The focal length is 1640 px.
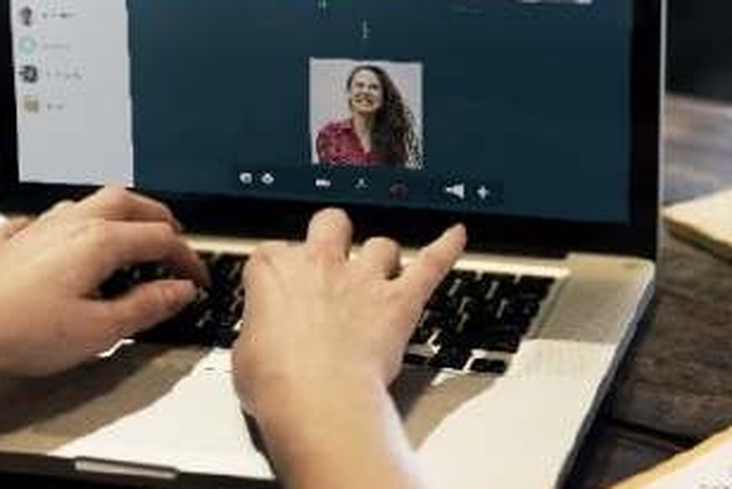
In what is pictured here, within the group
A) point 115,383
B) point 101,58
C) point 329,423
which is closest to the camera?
point 329,423

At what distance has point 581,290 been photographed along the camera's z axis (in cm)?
113

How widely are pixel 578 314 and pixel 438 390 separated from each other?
0.45 ft

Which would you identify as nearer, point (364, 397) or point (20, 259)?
point (364, 397)

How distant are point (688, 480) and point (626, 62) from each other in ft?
1.06

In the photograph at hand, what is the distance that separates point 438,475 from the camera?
0.90 m

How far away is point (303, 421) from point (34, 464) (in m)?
0.20

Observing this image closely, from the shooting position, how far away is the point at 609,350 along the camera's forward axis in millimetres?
1042

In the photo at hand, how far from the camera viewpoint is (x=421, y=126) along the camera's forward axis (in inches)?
46.0

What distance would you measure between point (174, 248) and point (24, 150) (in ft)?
0.70

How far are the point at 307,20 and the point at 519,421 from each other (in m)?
0.36

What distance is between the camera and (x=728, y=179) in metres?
1.37

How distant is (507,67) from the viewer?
1140 millimetres

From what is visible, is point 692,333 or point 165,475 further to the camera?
point 692,333

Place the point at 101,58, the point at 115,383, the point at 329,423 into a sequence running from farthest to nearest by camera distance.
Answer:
the point at 101,58 → the point at 115,383 → the point at 329,423

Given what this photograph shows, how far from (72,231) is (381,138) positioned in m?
0.23

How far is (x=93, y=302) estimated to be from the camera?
105cm

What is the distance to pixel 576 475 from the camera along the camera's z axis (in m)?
0.95

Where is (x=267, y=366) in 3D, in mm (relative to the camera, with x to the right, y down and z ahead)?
(-56, 69, 928)

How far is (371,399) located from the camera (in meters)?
0.88

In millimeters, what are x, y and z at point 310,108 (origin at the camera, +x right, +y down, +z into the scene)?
(-40, -99, 1192)

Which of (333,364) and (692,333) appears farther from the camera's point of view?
(692,333)

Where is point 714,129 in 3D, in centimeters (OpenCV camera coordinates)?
(32, -10, 148)
